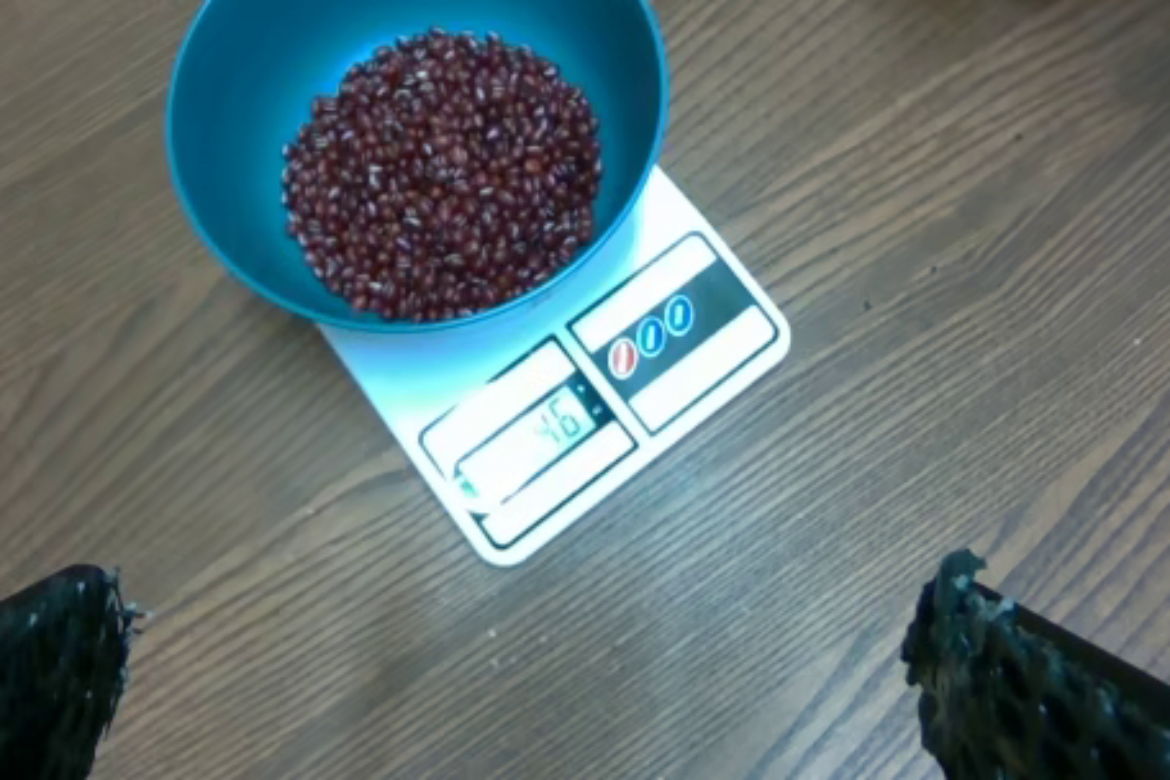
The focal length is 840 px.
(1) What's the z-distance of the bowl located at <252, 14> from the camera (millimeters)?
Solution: Maybe 306 mm.
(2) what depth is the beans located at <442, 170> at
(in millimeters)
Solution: Approximately 316 mm.
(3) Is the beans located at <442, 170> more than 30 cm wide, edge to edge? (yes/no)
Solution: No
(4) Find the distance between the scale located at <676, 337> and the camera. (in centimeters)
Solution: The scale located at <676, 337> sits about 33.4 cm away.
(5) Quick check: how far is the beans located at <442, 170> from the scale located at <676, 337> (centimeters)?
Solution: Straight line: 11.3 cm.
